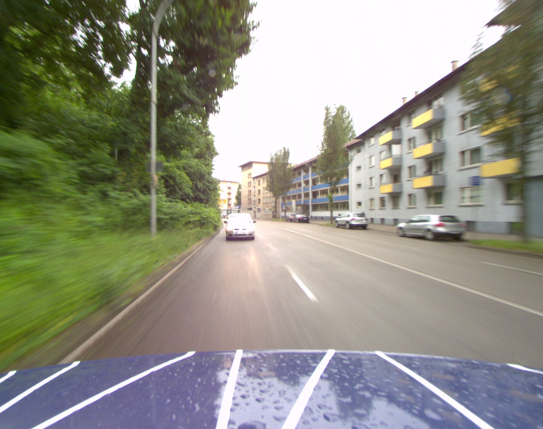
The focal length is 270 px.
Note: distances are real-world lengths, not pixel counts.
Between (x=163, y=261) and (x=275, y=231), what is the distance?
19.6 meters

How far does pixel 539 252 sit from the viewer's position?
429 inches

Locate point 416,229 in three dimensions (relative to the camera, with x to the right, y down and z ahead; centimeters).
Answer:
(855, 89, 1742)

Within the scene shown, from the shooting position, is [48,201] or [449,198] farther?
[449,198]

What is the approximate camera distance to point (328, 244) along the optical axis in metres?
15.3

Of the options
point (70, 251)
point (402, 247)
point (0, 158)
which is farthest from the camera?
point (402, 247)

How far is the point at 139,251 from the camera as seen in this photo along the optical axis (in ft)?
22.1

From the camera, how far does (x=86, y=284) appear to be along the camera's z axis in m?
3.75

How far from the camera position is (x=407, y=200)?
95.1 feet

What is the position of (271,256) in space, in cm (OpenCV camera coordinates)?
(-8, 172, 1107)

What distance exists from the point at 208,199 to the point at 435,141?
66.1 feet

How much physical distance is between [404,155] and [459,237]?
15847 millimetres

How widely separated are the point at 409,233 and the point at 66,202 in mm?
18284

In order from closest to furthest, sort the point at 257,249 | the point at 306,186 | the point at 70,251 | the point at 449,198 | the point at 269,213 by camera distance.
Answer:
1. the point at 70,251
2. the point at 257,249
3. the point at 449,198
4. the point at 306,186
5. the point at 269,213

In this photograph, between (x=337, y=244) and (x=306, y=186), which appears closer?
(x=337, y=244)

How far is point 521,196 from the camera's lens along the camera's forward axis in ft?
40.3

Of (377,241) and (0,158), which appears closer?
(0,158)

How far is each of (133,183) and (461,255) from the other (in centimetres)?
1514

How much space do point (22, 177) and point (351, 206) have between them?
41.8 metres

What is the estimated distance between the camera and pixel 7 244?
4.82 m

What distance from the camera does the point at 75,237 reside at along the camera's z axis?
740 centimetres

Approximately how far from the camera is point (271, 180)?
64096mm

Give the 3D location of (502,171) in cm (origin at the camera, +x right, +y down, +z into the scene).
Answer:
(1338, -250, 1768)
